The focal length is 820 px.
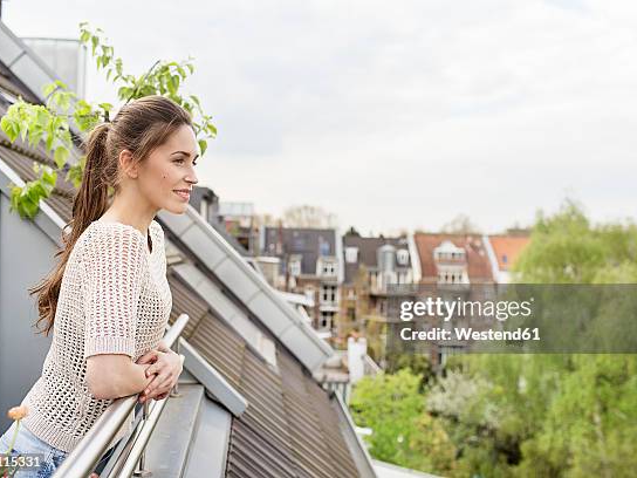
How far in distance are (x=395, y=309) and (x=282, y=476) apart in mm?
27438

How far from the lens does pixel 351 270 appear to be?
103 ft

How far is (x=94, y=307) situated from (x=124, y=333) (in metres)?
0.06

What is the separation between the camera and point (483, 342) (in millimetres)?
20467

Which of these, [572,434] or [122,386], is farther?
[572,434]

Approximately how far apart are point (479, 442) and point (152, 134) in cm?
2046

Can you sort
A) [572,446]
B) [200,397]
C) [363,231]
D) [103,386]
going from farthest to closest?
[363,231] → [572,446] → [200,397] → [103,386]

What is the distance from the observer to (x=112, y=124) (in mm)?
1428

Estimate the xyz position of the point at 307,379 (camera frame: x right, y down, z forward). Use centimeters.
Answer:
(-8, 94, 552)

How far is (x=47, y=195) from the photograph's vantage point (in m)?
2.28

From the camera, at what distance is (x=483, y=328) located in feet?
79.3

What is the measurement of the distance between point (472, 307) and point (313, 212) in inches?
352

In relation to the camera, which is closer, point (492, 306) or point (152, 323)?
point (152, 323)

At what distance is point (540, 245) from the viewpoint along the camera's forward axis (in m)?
18.5

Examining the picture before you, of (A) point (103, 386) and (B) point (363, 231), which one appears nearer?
(A) point (103, 386)

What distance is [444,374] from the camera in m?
26.2

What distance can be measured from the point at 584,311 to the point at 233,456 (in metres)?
15.6

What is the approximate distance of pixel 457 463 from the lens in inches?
803

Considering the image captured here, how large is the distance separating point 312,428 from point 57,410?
2.50m

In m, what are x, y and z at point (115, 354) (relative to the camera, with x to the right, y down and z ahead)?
(-0.30, 0.17, 1.20)

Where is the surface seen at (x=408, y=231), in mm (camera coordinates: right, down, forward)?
(3450, -293, 31532)

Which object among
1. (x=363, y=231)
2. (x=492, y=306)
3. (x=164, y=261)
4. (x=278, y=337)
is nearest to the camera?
(x=164, y=261)

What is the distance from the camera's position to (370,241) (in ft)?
105
